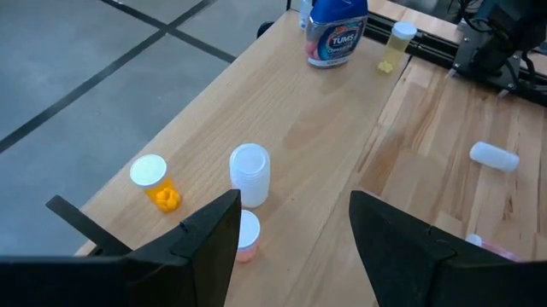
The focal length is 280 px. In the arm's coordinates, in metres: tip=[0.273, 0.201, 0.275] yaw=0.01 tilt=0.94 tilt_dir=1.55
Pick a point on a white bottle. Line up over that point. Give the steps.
White bottle: pixel (249, 173)
Where the gripper would land: (280, 275)
Gap right in the picture ~ -0.026 m
Gap up in the picture ~ 0.060 m
Picture right, in the arm's axes = (cos(yaw), sin(yaw)) = (cos(0.01), sin(0.01)) = (1.000, 0.010)
Picture up, in the arm's axes = (-sin(yaw), cos(yaw)) = (-0.010, 1.000)
Move = gap right * picture right + gap up * picture up = -0.026 * (1.000, 0.010) + 0.060 * (-0.010, 1.000) = (-0.027, 0.060) m
Target = tip + move = (0.273, 0.201) + (-0.027, 0.060) = (0.246, 0.261) m
Length of the move = sqrt((-0.027)**2 + 0.060**2) = 0.066 m
Lined up to begin with (within 0.02 m)? 0.066 >= 0.02, so no
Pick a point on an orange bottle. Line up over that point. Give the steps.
Orange bottle: pixel (155, 181)
Where the gripper would land: (280, 275)
Gap right in the picture ~ -0.093 m
Gap up in the picture ~ 0.051 m
Picture right, in the arm's axes = (cos(yaw), sin(yaw)) = (cos(0.01), sin(0.01)) = (1.000, 0.010)
Picture up, in the arm's axes = (-sin(yaw), cos(yaw)) = (-0.010, 1.000)
Move = gap right * picture right + gap up * picture up = -0.093 * (1.000, 0.010) + 0.051 * (-0.010, 1.000) = (-0.094, 0.050) m
Target = tip + move = (0.273, 0.201) + (-0.094, 0.050) = (0.179, 0.251) m
Length of the move = sqrt((-0.094)**2 + 0.050**2) = 0.106 m
Lined up to begin with (within 0.02 m)? 0.106 >= 0.02, so no
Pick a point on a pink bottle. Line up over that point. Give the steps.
Pink bottle: pixel (246, 236)
Where the gripper would land: (280, 275)
Gap right in the picture ~ -0.025 m
Gap up in the picture ~ 0.012 m
Picture right, in the arm's axes = (cos(yaw), sin(yaw)) = (cos(0.01), sin(0.01)) = (1.000, 0.010)
Picture up, in the arm's axes = (-sin(yaw), cos(yaw)) = (-0.010, 1.000)
Move = gap right * picture right + gap up * picture up = -0.025 * (1.000, 0.010) + 0.012 * (-0.010, 1.000) = (-0.025, 0.012) m
Target = tip + move = (0.273, 0.201) + (-0.025, 0.012) = (0.248, 0.213) m
Length of the move = sqrt((-0.025)**2 + 0.012**2) = 0.028 m
Lined up to begin with (within 0.02 m)? 0.028 >= 0.02, so no
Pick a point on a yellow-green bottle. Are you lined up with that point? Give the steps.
Yellow-green bottle: pixel (395, 44)
Where the gripper would land: (280, 275)
Gap right in the picture ~ 0.141 m
Gap up in the picture ~ 0.256 m
Picture right, in the arm's axes = (cos(yaw), sin(yaw)) = (cos(0.01), sin(0.01)) = (1.000, 0.010)
Picture up, in the arm's axes = (-sin(yaw), cos(yaw)) = (-0.010, 1.000)
Move = gap right * picture right + gap up * picture up = 0.141 * (1.000, 0.010) + 0.256 * (-0.010, 1.000) = (0.138, 0.257) m
Target = tip + move = (0.273, 0.201) + (0.138, 0.257) = (0.411, 0.458) m
Length of the move = sqrt(0.138**2 + 0.257**2) = 0.292 m
Lined up (within 0.02 m)? 0.292 >= 0.02, so no
